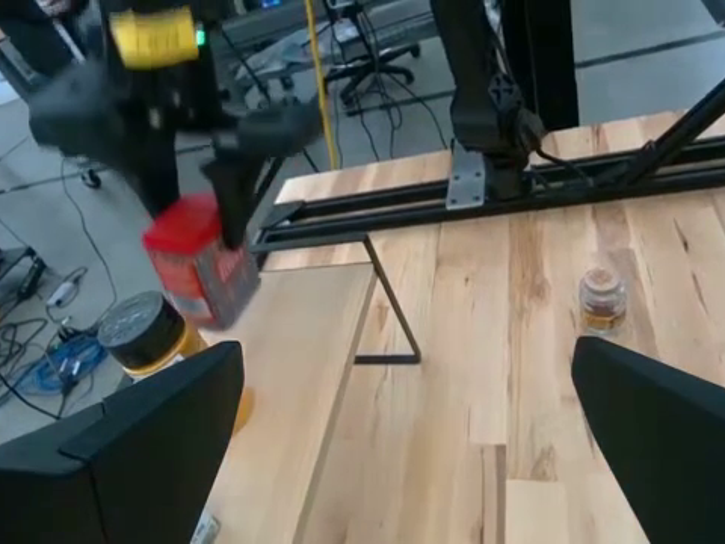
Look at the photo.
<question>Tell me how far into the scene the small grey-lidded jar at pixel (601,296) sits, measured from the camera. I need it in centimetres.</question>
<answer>46.1 cm</answer>
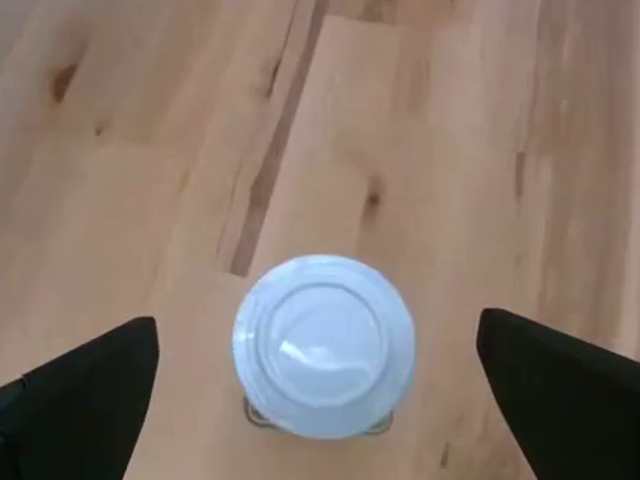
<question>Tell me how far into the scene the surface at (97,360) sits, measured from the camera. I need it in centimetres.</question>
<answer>7.9 cm</answer>
